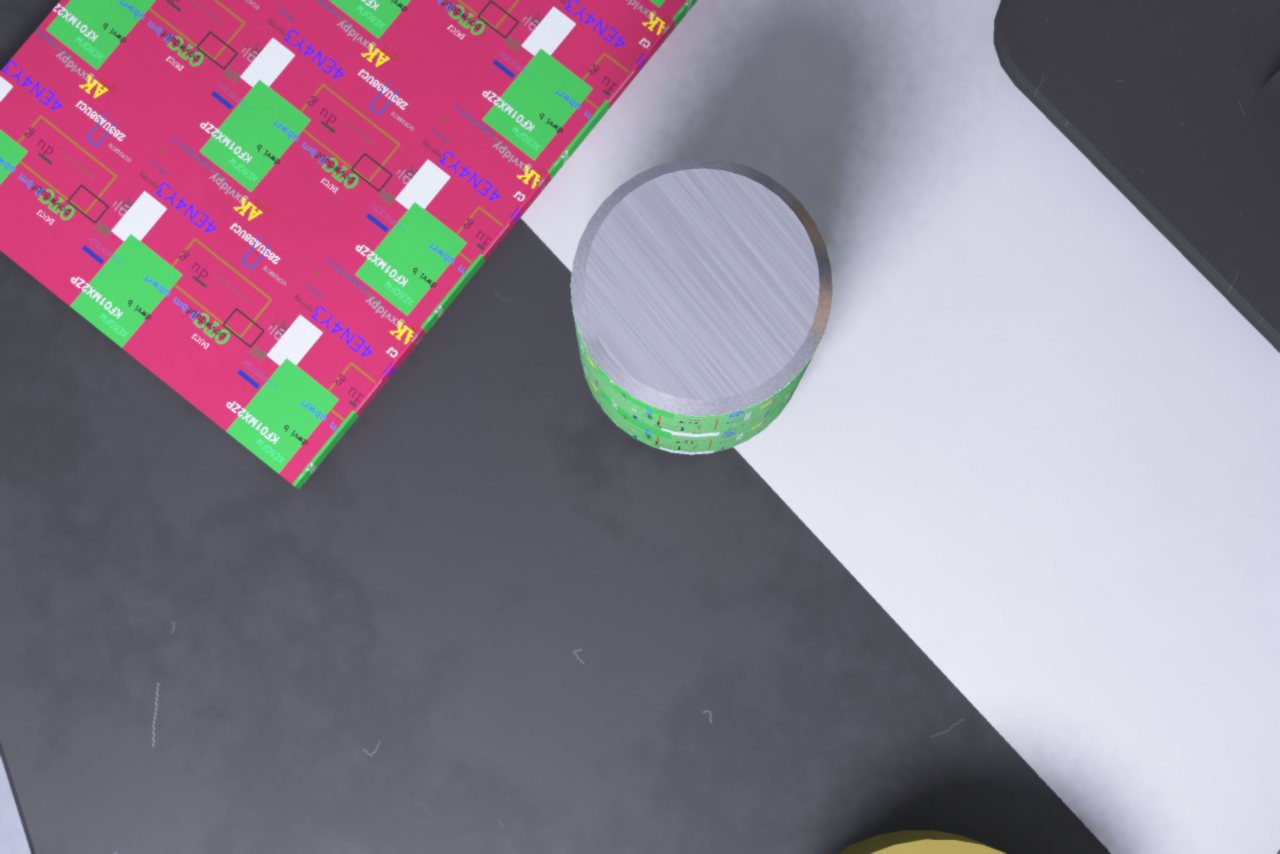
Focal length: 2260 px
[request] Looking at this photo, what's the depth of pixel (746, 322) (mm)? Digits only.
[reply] 633
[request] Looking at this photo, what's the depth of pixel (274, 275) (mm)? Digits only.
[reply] 735
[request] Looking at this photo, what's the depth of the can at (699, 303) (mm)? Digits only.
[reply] 634
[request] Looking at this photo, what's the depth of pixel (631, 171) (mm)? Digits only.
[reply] 750
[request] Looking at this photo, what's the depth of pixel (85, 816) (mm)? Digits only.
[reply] 727
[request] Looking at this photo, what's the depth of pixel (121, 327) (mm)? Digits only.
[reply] 733
